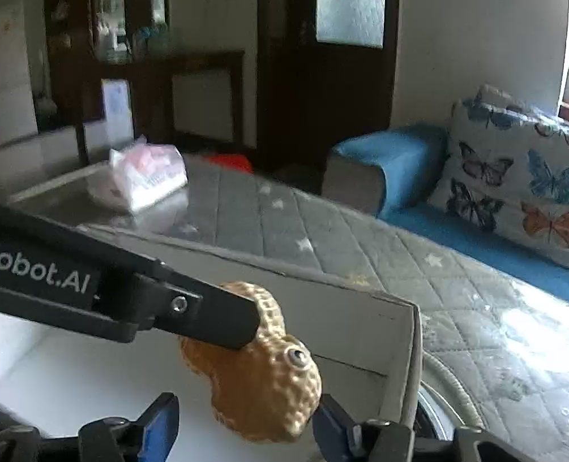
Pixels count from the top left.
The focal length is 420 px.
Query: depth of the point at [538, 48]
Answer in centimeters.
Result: It's about 139.6 cm away.
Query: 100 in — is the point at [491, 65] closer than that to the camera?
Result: yep
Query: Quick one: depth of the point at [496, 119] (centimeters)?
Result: I'd say 132.6 cm.
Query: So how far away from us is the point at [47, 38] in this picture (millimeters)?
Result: 3696 mm, roughly.
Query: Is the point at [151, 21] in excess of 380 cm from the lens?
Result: nope
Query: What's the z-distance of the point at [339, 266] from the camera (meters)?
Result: I'd say 0.431 m.
